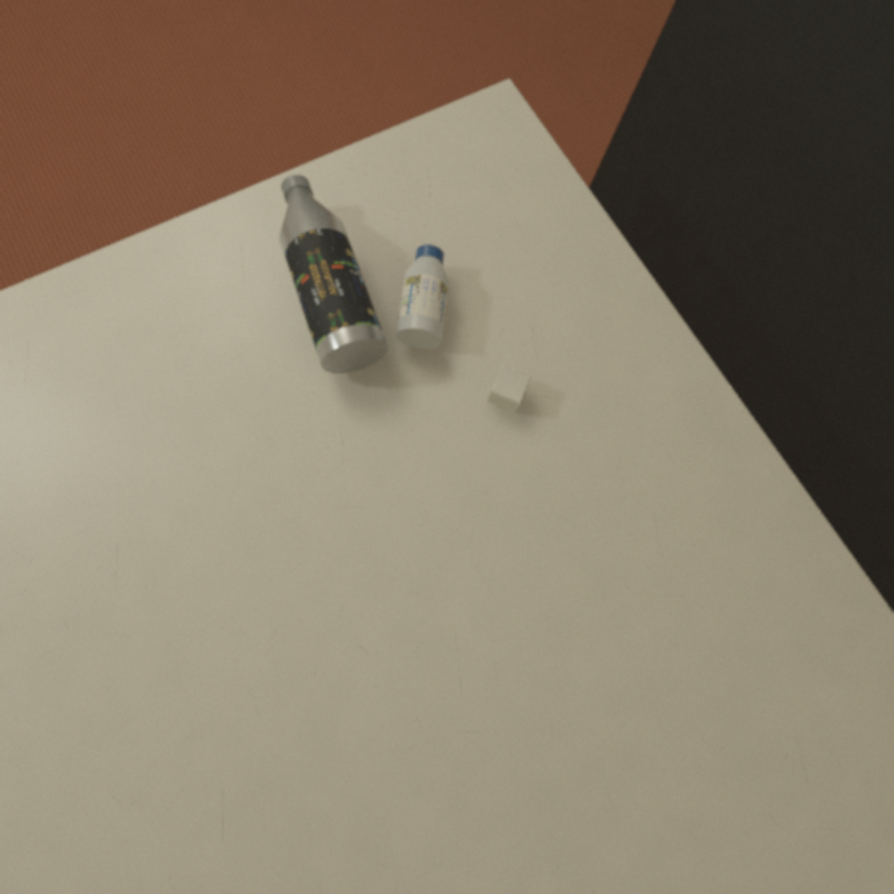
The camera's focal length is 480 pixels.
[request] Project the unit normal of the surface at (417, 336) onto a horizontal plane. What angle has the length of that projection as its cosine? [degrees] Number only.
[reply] 2
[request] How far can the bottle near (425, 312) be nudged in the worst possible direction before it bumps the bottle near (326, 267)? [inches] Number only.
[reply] 0.5
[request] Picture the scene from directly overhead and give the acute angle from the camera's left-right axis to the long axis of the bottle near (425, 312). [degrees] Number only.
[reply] 84
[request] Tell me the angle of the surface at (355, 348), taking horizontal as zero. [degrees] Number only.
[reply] 89
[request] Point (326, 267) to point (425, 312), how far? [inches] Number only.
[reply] 3.9
